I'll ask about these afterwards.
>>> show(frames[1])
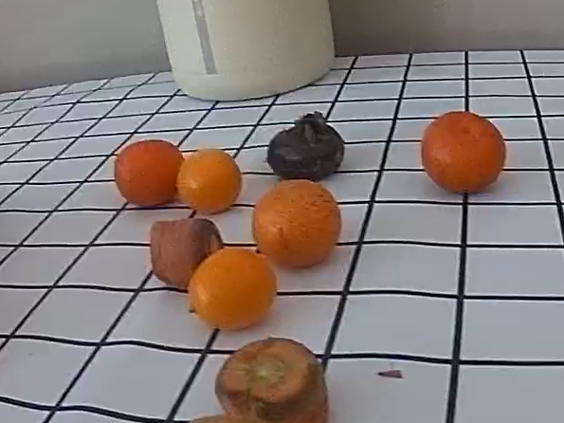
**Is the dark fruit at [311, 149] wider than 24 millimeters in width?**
Yes.

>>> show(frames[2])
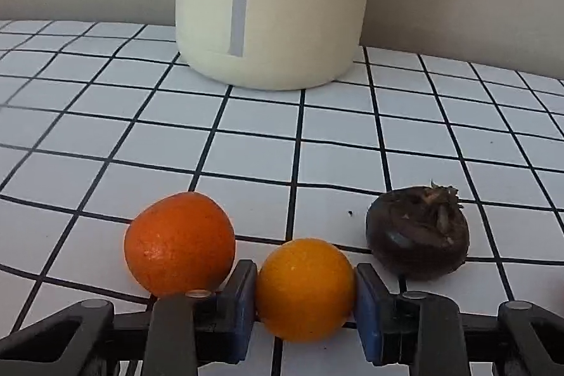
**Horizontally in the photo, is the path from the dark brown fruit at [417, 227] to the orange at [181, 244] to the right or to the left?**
Left.

